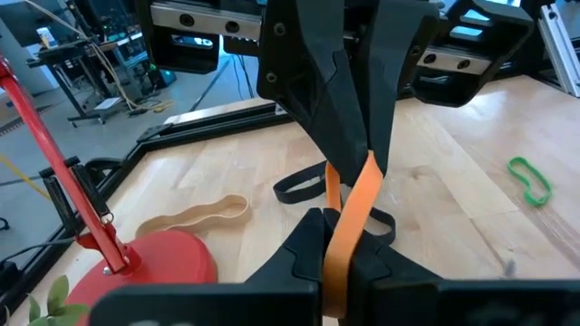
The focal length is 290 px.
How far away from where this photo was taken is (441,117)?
0.449 metres

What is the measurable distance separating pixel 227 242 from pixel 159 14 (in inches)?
10.15

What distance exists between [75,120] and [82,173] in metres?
5.032

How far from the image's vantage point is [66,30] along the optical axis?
12.565ft

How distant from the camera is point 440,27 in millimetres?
142

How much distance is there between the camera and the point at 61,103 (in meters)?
5.064

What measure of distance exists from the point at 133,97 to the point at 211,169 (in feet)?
15.142

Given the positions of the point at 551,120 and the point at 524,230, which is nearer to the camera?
the point at 524,230

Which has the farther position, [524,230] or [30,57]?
[30,57]

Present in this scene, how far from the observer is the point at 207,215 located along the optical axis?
38.1 centimetres

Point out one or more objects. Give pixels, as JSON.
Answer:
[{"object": "tan band", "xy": [196, 215]}, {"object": "black band", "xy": [297, 186]}, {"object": "orange band", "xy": [337, 244]}]

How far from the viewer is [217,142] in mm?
566

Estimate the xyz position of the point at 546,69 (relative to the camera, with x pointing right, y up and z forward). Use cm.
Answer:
(42.4, 16.2, 48.3)

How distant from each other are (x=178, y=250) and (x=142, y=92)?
16.017 feet

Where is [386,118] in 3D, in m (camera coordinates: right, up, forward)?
(0.035, 0.018, 0.109)

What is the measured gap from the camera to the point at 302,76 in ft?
0.427

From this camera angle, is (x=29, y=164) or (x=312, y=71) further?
(x=29, y=164)

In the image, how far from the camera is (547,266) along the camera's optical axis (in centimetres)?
22.9
